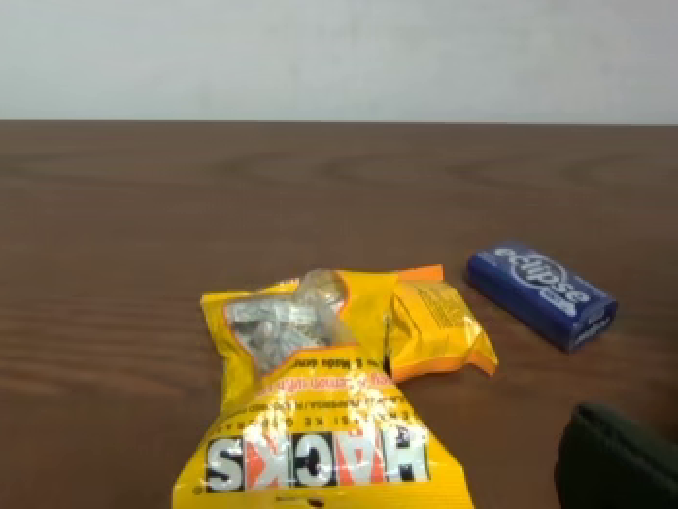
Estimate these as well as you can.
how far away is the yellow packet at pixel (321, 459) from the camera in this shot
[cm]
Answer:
The camera sees the yellow packet at pixel (321, 459) at a depth of 24.4 cm.
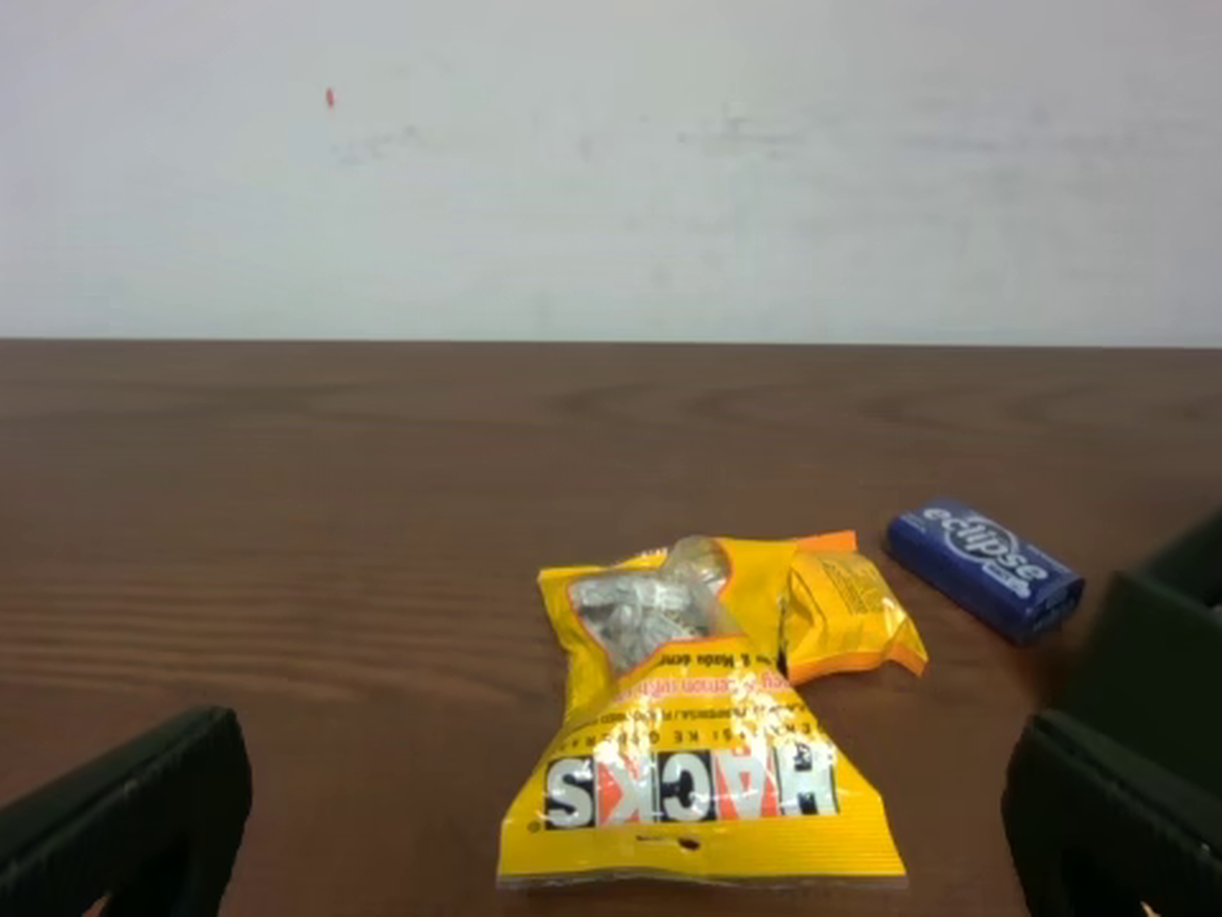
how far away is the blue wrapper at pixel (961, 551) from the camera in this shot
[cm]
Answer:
The camera sees the blue wrapper at pixel (961, 551) at a depth of 35.9 cm.
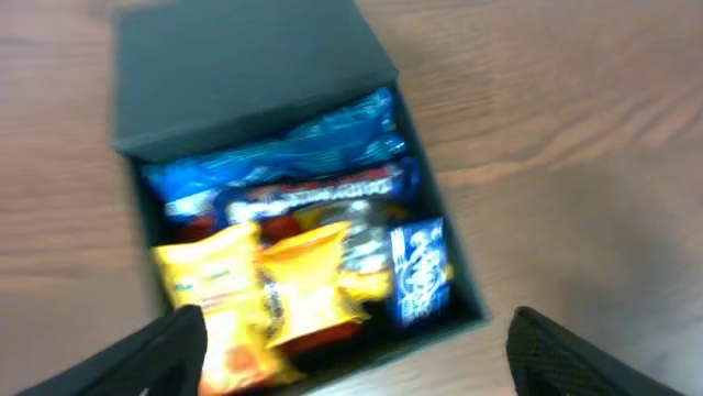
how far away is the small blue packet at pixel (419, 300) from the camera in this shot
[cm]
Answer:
The camera sees the small blue packet at pixel (419, 300) at a depth of 24.3 cm.
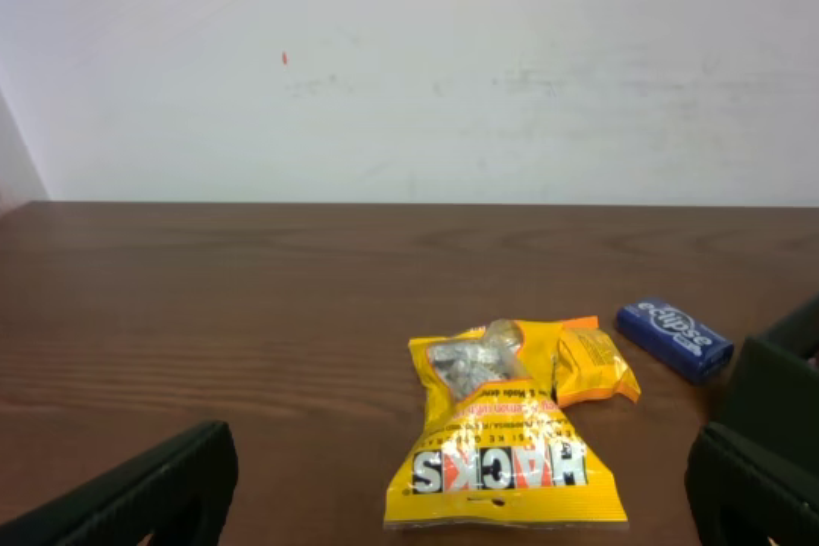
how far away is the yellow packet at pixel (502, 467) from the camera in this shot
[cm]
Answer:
The camera sees the yellow packet at pixel (502, 467) at a depth of 24.4 cm.
